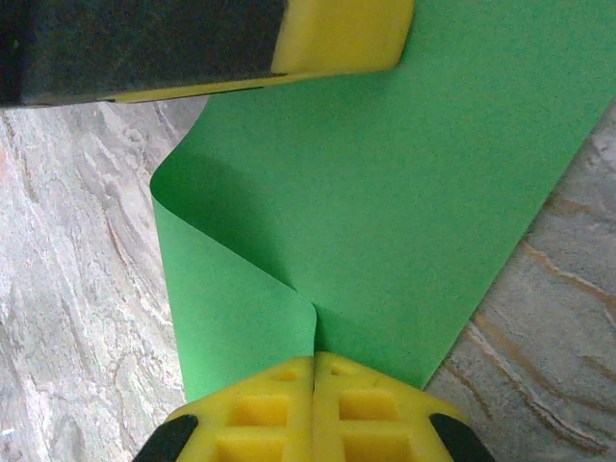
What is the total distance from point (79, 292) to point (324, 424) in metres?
0.158

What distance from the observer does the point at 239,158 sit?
113 millimetres

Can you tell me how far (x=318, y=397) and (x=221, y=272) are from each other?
0.190 ft

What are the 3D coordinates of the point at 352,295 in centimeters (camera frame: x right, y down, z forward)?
(1.0, 1.5, 9.1)

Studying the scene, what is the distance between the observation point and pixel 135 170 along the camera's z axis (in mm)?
147

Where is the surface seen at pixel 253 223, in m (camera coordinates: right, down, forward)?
(-0.016, -0.002, 0.110)

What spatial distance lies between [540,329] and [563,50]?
51 mm

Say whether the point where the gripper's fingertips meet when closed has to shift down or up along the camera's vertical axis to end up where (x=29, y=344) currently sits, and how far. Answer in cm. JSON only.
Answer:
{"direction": "down", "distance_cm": 2.8}

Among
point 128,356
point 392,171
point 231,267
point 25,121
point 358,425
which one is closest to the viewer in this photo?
point 358,425

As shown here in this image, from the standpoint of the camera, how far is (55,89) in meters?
0.052

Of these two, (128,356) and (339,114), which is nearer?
(339,114)

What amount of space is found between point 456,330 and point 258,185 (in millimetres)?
64

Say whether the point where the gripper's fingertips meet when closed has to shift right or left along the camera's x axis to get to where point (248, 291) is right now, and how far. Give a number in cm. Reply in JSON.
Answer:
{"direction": "left", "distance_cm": 1.9}

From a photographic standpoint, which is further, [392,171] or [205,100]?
[205,100]

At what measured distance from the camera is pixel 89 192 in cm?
17.0

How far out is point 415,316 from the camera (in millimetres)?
81

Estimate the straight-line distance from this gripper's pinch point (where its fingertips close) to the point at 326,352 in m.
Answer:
0.006

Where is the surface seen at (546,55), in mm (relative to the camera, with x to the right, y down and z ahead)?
(43, -32, 68)

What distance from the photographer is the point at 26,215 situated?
0.699 ft

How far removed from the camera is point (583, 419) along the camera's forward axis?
0.214 ft

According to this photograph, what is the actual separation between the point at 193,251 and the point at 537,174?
3.91 inches

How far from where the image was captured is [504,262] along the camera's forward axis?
72mm

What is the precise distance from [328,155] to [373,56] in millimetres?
27

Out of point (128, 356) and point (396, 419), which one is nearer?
point (396, 419)

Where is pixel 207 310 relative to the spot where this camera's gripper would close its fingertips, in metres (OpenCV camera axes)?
(-0.034, -0.010, 0.027)

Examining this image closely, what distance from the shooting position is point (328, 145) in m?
0.094

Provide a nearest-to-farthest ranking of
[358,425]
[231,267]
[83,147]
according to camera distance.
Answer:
[358,425], [231,267], [83,147]
